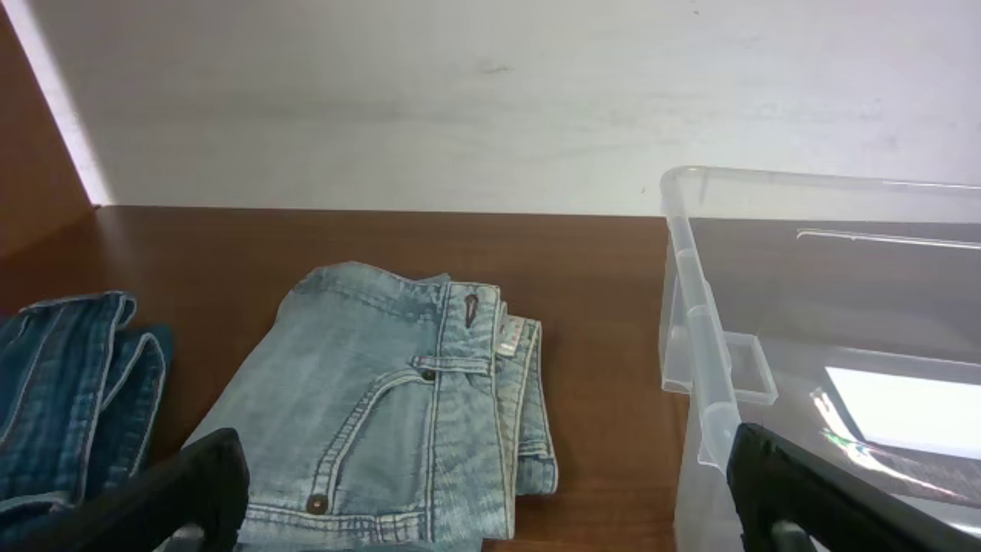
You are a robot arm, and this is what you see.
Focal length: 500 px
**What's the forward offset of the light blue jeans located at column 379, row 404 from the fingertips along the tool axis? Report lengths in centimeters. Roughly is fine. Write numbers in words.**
Sixteen centimetres

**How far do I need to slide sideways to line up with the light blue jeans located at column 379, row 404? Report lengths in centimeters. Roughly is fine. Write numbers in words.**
Seven centimetres to the left

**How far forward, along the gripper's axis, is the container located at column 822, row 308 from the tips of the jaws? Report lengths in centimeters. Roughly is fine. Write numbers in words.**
Twenty-six centimetres

